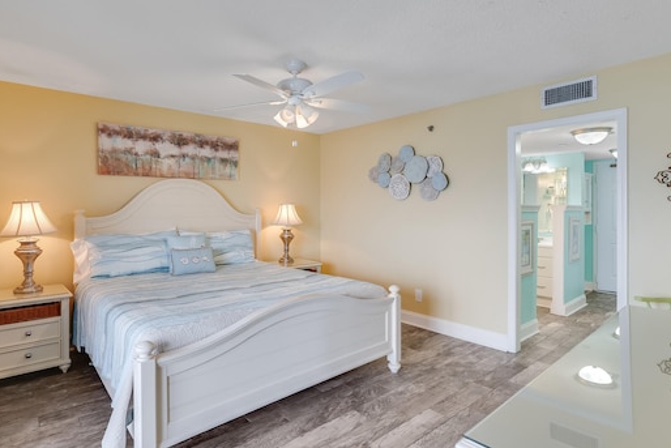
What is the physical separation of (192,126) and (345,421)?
3.30 m

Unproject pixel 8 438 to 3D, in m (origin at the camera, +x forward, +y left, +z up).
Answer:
(2.08, 1.91, -1.24)

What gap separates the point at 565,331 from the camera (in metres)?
4.38

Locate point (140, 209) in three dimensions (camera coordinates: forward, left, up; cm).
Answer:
(362, 200, 15)

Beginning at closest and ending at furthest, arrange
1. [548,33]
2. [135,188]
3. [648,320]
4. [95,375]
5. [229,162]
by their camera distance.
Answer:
[648,320], [548,33], [95,375], [135,188], [229,162]

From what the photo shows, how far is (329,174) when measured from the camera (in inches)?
207

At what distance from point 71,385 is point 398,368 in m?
2.54

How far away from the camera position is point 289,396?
2624 mm

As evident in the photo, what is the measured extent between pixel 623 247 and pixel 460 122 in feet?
5.71

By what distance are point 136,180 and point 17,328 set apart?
1.64 metres

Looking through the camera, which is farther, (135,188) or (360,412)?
(135,188)

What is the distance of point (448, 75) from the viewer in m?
3.04

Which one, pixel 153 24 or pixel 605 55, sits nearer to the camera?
pixel 153 24

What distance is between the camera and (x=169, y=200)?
3814 millimetres

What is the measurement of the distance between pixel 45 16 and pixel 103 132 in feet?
5.33

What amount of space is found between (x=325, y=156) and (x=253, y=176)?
46.7 inches

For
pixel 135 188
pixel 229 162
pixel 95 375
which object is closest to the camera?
pixel 95 375

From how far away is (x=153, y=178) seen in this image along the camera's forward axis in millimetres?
3768

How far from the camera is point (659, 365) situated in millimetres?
1321

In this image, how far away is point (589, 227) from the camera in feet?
20.8

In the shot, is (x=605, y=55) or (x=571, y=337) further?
(x=571, y=337)

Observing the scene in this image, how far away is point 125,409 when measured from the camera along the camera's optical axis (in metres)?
1.78

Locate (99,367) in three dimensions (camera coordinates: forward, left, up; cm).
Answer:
(243, 159, -96)
